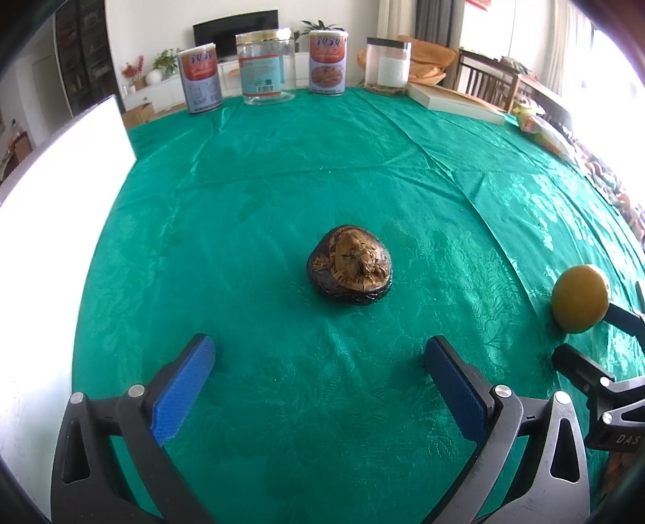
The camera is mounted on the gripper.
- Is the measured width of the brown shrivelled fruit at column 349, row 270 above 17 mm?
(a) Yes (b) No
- a
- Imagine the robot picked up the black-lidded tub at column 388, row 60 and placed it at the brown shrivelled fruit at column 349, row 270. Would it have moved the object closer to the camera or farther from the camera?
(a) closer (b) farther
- a
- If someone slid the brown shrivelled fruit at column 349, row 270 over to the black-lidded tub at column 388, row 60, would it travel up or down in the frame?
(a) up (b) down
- a
